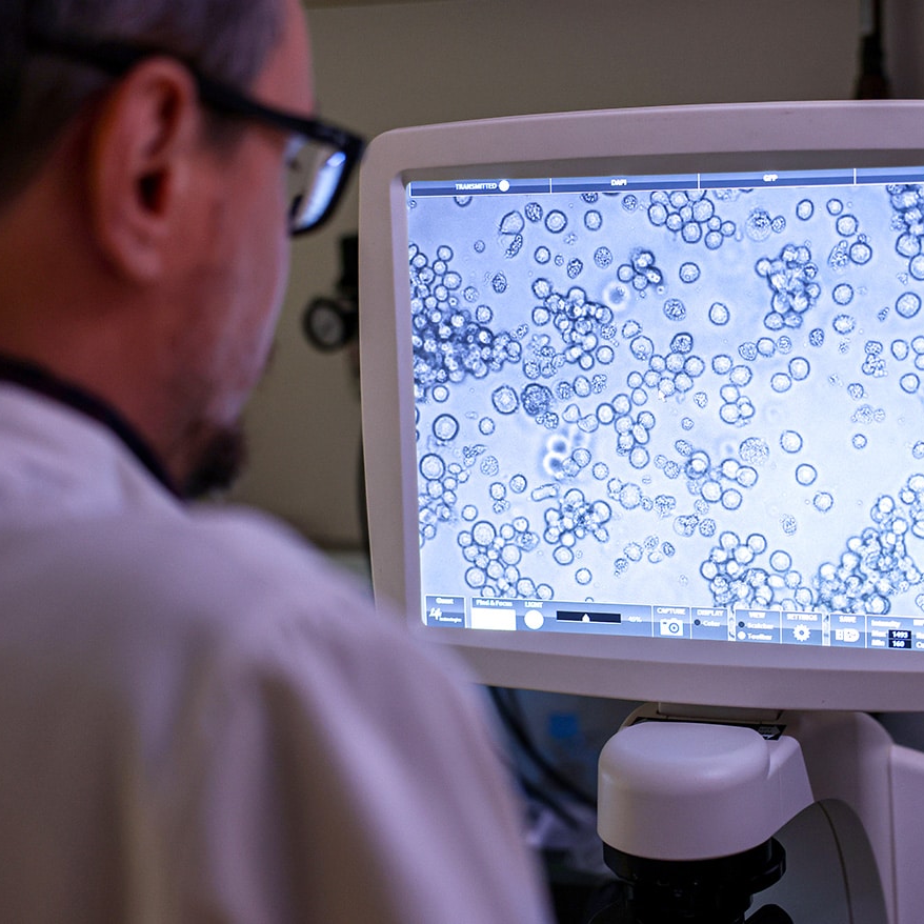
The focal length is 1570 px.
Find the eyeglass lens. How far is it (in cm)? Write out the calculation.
Position in the image: (314, 184)
Endpoints: (298, 233), (327, 145)
Apparent span = √((327 − 298)² + (233 − 145)²) = 93 px
True span ≈ 3.8 cm
Depth = focal length × true span / apparent span = 1570 × 3.8 / 93 = 64.2 cm
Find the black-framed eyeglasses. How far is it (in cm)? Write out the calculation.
Position in the image: (305, 146)
Endpoints: (31, 36), (346, 181)
Apparent span = √((346 − 31)² + (181 − 36)²) = 347 px
True span ≈ 13.5 cm
Depth = focal length × true span / apparent span = 1570 × 13.5 / 347 = 61.1 cm
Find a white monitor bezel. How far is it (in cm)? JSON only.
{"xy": [757, 148], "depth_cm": 75.0}
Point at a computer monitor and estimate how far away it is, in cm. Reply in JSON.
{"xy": [734, 401], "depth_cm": 76.8}
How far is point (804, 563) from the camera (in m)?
0.770
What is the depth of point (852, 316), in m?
0.751
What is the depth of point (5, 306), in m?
0.514
